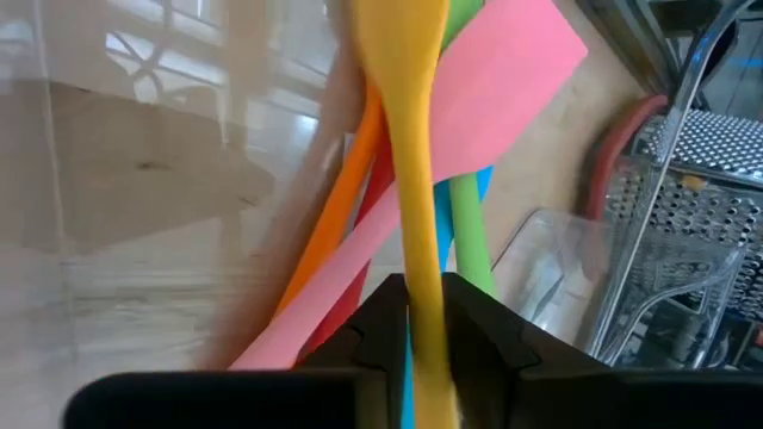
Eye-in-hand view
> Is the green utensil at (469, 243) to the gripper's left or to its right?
right
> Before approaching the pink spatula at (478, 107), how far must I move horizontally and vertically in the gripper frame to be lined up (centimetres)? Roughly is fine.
2 cm to the right / 5 cm up
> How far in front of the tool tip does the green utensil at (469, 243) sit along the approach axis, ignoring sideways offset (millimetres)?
around 21 mm
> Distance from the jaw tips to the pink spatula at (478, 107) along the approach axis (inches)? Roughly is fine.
around 1 in
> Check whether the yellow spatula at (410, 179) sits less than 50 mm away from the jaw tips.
yes
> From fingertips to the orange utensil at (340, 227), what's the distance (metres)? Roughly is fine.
around 0.04 m
